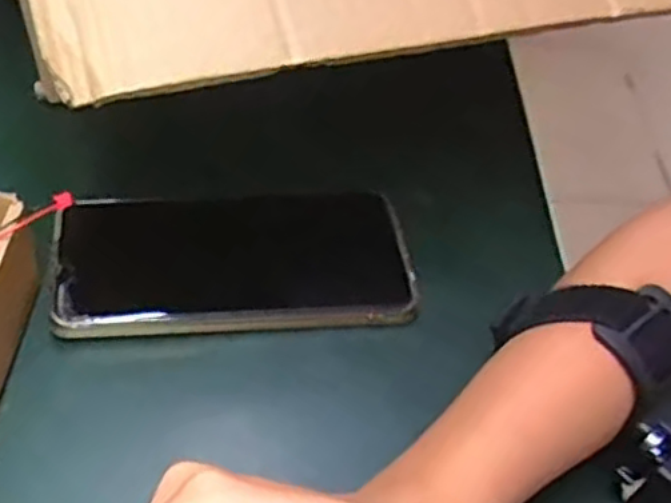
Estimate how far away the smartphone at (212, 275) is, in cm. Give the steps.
Opposite edges: (53, 270), (409, 259)
Physical size across the line of sight ≈ 16.8 cm
Size in pixels = √((409 − 53)² + (270 − 259)²) = 356 px
Focal length ≈ 810 px
Depth = focal length × physical size / size in pixels = 810 × 16.8 / 356 = 38.2 cm
